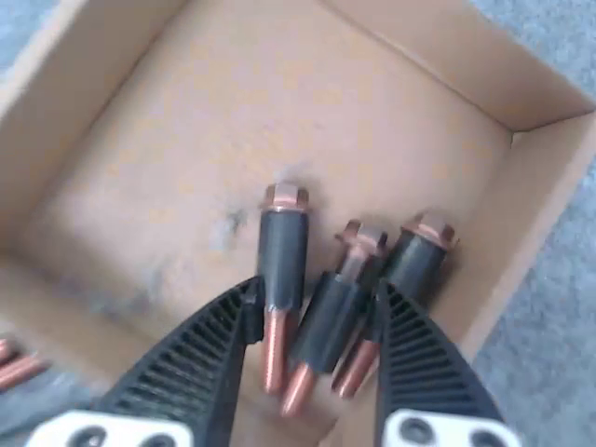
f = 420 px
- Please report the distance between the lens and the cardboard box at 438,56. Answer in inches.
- 6.4 in or so.
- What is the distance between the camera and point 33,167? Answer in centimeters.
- Its depth is about 13.9 cm.
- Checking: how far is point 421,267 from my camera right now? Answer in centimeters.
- It's roughly 15.2 cm from the lens.
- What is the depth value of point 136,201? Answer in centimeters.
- Its depth is about 16.0 cm.
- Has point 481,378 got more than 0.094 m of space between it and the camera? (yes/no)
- yes
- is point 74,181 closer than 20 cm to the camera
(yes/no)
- yes
